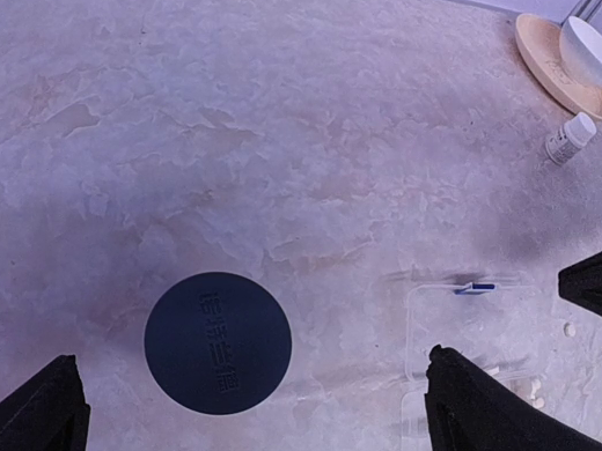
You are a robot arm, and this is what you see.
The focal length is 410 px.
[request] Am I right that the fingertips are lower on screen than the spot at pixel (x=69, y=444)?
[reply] No.
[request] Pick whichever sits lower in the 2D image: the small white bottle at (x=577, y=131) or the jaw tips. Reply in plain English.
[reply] In the 2D image, the jaw tips appear lower than the small white bottle at (x=577, y=131).
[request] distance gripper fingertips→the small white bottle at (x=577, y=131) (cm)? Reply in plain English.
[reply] Close to 42.1 cm.
